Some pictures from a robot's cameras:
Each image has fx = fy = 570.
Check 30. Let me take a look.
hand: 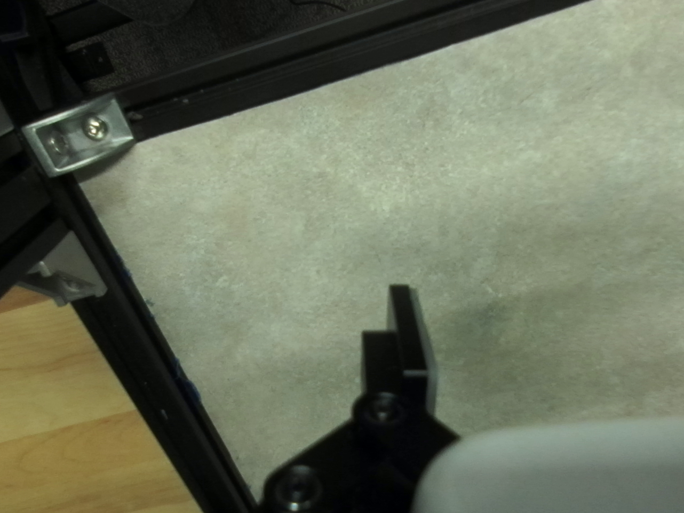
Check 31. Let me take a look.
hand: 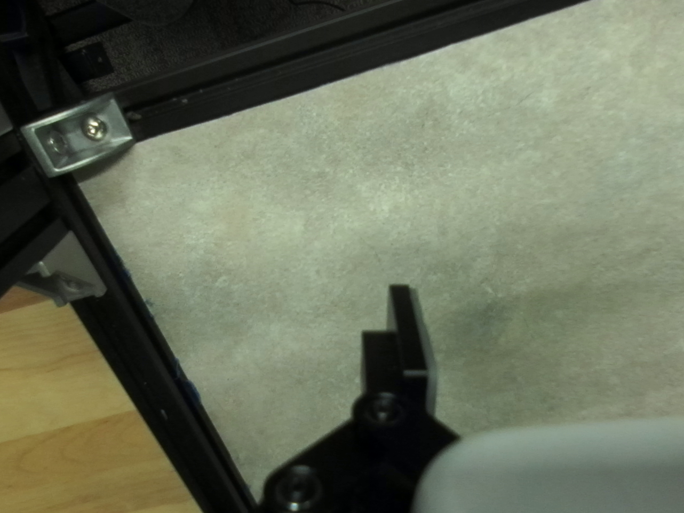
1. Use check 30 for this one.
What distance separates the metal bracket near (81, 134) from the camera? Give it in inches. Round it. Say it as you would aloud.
Eight inches.
